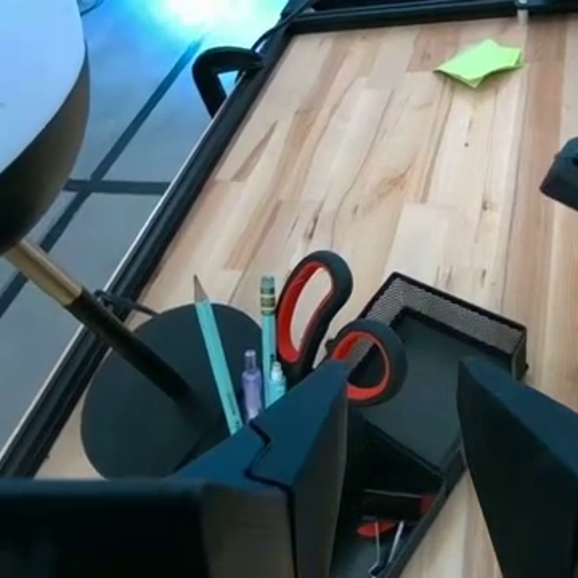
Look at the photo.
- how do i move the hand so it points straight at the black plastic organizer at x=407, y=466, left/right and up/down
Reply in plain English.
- 2.0 cm to the right and 16.1 cm down in the gripper frame.
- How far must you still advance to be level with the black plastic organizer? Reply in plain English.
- 17.7 cm ahead.
